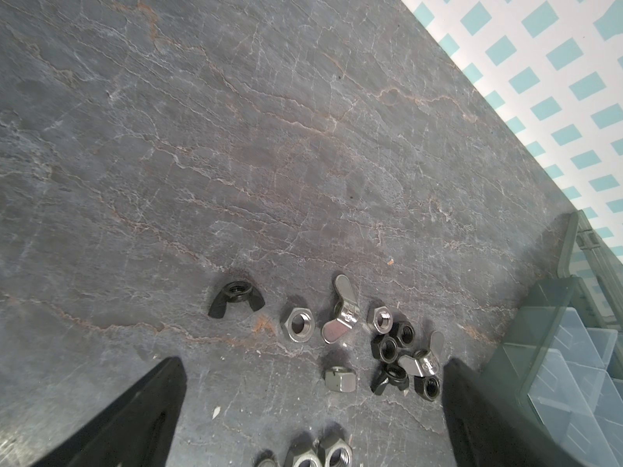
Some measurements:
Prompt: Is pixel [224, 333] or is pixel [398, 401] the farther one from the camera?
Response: pixel [398, 401]

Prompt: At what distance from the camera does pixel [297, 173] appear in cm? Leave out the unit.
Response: 23.9

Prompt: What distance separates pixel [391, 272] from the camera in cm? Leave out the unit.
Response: 26.4

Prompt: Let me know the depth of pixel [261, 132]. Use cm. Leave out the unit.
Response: 23.1

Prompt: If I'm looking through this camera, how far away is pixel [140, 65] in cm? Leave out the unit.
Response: 19.7

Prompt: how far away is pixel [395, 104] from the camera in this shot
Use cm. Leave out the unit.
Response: 32.0

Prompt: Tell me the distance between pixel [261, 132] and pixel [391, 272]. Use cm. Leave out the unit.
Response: 17.7

